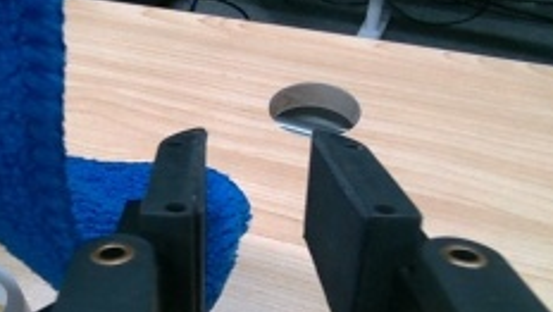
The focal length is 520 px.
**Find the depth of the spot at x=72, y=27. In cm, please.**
Seen from the camera, the spot at x=72, y=27 lies at a depth of 35.5 centimetres.

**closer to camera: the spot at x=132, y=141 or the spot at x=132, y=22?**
When the spot at x=132, y=141 and the spot at x=132, y=22 are compared by distance to the camera, the closer is the spot at x=132, y=141.

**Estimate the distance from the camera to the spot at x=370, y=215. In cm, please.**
In camera coordinates, the spot at x=370, y=215 has a depth of 7.9 centimetres.

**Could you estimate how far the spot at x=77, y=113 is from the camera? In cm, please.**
The picture puts the spot at x=77, y=113 at a depth of 28.3 centimetres.

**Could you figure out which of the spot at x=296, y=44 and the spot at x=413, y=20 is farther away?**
For the spot at x=296, y=44 versus the spot at x=413, y=20, the deeper object is the spot at x=413, y=20.

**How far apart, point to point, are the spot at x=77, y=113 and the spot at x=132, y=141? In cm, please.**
The distance of the spot at x=77, y=113 from the spot at x=132, y=141 is about 4.4 centimetres.

